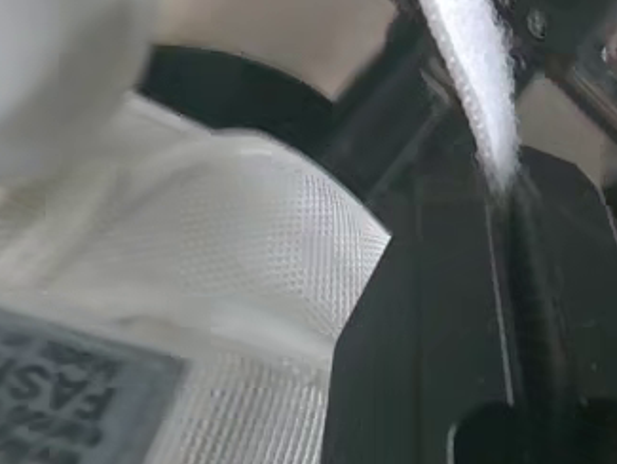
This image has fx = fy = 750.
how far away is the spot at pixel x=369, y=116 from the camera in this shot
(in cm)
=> Somewhere near 15.0 centimetres.
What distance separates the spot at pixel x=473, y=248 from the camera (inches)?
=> 2.7 inches, roughly.
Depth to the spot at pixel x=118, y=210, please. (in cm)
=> Close to 12.2 centimetres.
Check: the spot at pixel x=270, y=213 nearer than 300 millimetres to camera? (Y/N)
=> Y.
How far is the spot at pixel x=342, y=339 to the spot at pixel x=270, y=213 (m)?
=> Around 0.061 metres.
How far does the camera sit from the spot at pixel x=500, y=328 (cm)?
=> Somewhere near 6.2 centimetres.
